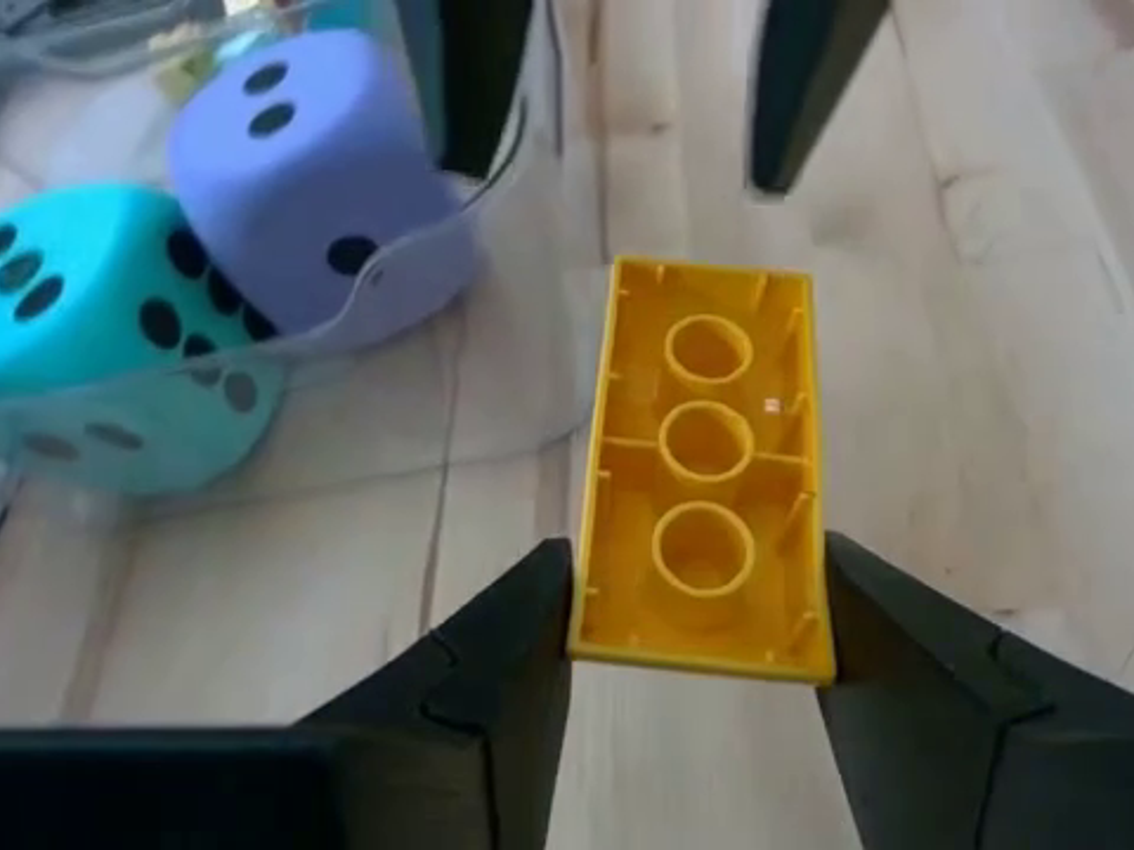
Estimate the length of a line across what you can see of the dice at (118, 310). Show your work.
Physical size ≈ 10.2 cm
Endpoints: (40, 467), (174, 199)
Size in pixels = sqrt((174 - 40)^2 + (467 - 199)^2) = 300 px
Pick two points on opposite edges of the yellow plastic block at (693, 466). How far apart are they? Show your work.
Physical size ≈ 3.1 cm
Endpoints: (589, 457), (818, 478)
Size in pixels = sqrt((818 - 589)^2 + (478 - 457)^2) = 230 px
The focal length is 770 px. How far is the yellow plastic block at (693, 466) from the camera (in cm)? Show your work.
Distance = focal length * physical size / size in pixels = 770 * 3.1 / 230 = 10.4 cm
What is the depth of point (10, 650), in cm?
26.7
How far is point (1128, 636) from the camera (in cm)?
18.3
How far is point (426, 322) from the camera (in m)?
0.299
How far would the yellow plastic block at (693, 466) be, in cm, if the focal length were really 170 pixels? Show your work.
Distance = focal length * physical size / size in pixels = 170 * 3.1 / 230 = 2.3 cm
